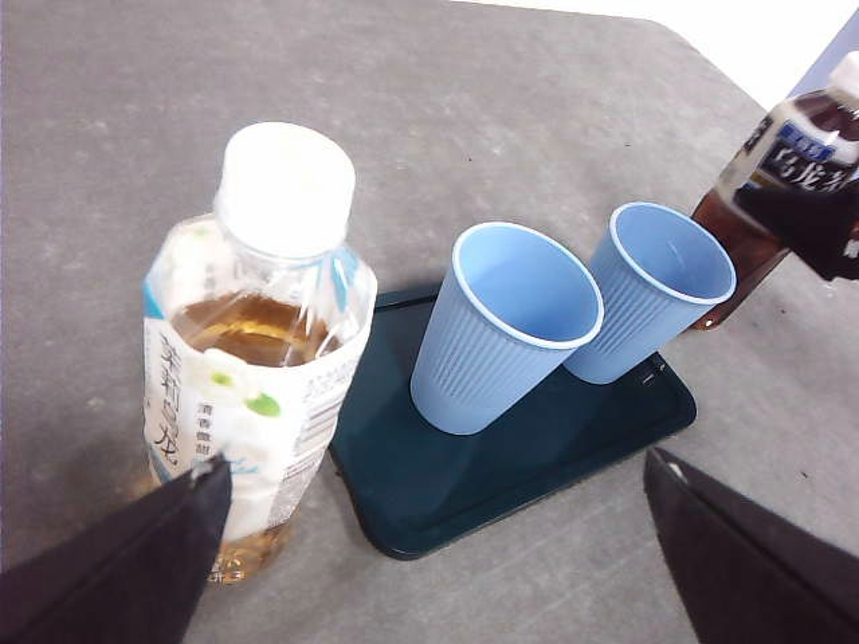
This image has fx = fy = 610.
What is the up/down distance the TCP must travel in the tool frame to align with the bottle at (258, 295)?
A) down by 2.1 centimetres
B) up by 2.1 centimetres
B) up by 2.1 centimetres
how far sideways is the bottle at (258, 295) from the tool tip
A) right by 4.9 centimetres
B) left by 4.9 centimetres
B) left by 4.9 centimetres
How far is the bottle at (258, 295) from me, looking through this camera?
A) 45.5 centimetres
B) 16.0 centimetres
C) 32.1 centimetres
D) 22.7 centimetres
B) 16.0 centimetres
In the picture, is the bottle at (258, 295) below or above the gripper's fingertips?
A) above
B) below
A) above
